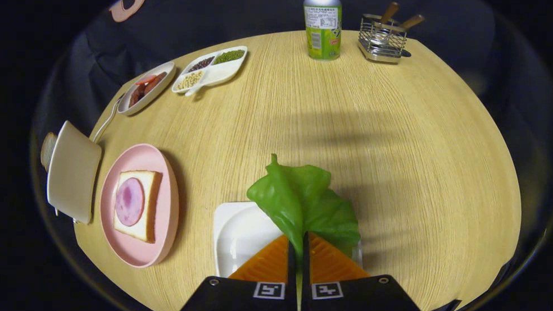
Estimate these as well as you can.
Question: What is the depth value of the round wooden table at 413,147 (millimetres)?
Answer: 178 mm from the camera.

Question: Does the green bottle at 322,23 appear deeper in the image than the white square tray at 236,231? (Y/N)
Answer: Y

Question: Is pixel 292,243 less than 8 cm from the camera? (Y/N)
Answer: N

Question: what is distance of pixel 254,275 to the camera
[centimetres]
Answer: Maybe 8.0 cm.

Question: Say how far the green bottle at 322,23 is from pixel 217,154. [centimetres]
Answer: They're about 27.7 cm apart.

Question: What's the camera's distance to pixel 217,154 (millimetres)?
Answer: Approximately 231 mm.

